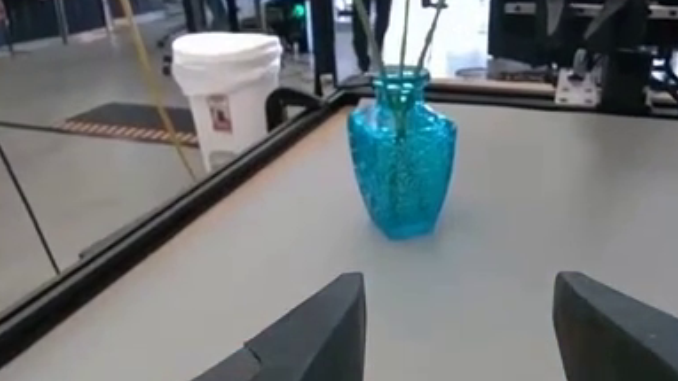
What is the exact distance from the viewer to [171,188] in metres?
2.74

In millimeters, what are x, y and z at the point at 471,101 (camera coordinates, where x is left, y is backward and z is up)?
(-178, -759, 119)

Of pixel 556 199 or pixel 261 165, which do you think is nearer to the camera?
pixel 556 199

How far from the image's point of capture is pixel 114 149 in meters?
3.24

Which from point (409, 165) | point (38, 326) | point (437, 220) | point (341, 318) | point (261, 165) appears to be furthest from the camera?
point (261, 165)

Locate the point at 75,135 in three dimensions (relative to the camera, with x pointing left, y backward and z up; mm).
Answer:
(1491, -3487, 311)

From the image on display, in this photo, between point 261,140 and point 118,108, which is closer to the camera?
point 261,140

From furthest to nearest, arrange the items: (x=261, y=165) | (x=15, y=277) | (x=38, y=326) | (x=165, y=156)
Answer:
(x=165, y=156), (x=15, y=277), (x=261, y=165), (x=38, y=326)

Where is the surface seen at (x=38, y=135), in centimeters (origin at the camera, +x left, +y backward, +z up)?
(171.1, -352.3, 31.2)

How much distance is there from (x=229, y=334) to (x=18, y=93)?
4588mm

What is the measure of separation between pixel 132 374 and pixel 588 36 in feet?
1.38

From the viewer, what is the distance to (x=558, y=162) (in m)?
0.57

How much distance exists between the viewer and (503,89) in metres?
0.77

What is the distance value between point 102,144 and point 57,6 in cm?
295.4

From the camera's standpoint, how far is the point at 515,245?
43.7cm

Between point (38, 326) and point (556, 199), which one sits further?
point (556, 199)

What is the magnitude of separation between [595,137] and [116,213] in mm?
2285

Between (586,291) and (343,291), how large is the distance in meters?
0.04

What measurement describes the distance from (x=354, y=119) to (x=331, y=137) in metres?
0.24

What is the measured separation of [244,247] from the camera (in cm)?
46.7

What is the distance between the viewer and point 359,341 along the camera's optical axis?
0.10 m

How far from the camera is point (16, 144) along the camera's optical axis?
340.6 cm

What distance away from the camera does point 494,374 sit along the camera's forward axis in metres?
0.31
